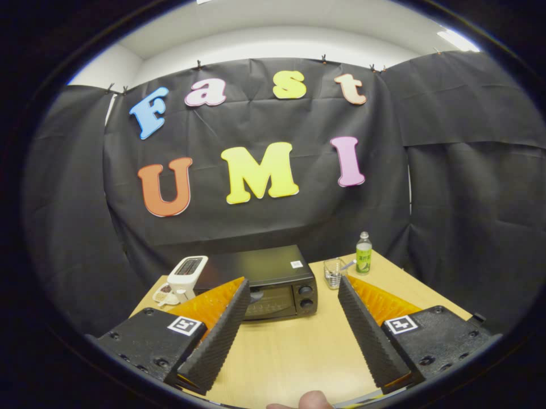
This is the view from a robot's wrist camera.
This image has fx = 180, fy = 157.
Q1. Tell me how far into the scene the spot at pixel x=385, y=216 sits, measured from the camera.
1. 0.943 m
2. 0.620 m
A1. 1.

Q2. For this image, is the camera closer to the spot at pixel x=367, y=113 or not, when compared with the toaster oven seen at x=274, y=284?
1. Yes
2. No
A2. 2.

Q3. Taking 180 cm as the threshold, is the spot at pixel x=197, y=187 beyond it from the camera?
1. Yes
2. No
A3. 2.

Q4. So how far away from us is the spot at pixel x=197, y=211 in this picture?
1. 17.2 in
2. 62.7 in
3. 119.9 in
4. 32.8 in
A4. 4.

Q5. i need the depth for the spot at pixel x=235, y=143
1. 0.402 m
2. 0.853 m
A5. 2.

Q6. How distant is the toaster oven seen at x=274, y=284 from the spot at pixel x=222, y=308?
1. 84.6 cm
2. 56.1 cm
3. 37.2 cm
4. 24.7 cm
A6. 3.

